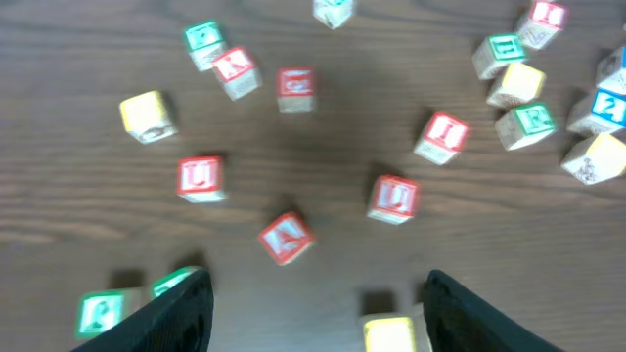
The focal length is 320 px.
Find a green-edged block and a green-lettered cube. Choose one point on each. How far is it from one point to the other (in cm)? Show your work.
Green-edged block: pixel (202, 35), depth ≈ 29.9 cm
Green-lettered cube: pixel (501, 50), depth ≈ 29.6 cm
Difference across the image ≈ 28.2 cm
Depth difference = 29.9 - 29.6 = 0.3 cm
Straight-line distance = √(difference across the image² + depth difference²) = √(28.2² + 0.3²) = 28.2 cm
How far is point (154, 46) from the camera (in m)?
0.331
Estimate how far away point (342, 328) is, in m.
0.254
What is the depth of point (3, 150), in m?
0.296
